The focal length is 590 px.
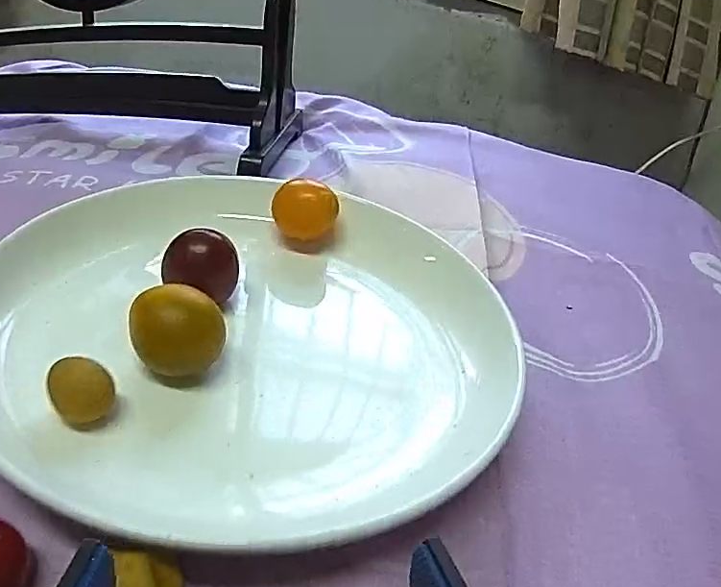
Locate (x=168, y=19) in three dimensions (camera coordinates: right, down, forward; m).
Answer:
(-0.345, -0.549, 1.028)

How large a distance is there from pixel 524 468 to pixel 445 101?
94.2 centimetres

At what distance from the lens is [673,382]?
300 mm

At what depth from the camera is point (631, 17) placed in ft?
2.487

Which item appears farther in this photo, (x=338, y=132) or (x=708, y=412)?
(x=338, y=132)

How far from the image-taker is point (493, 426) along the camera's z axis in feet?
0.714

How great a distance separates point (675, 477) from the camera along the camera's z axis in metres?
0.242

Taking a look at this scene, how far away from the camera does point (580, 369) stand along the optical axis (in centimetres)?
29.7

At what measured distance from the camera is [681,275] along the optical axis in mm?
406

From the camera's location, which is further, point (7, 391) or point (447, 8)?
point (447, 8)

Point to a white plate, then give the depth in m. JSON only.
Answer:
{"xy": [357, 418], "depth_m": 0.241}

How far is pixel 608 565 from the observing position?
199 millimetres

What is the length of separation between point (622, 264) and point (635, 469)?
7.68 inches

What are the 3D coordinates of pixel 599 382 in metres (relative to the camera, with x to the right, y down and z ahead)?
(0.126, 0.042, 0.290)

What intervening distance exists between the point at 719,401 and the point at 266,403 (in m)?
0.256

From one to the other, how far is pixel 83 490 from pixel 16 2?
124.8 centimetres

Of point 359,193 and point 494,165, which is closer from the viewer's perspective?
point 359,193

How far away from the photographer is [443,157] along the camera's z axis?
49.8cm
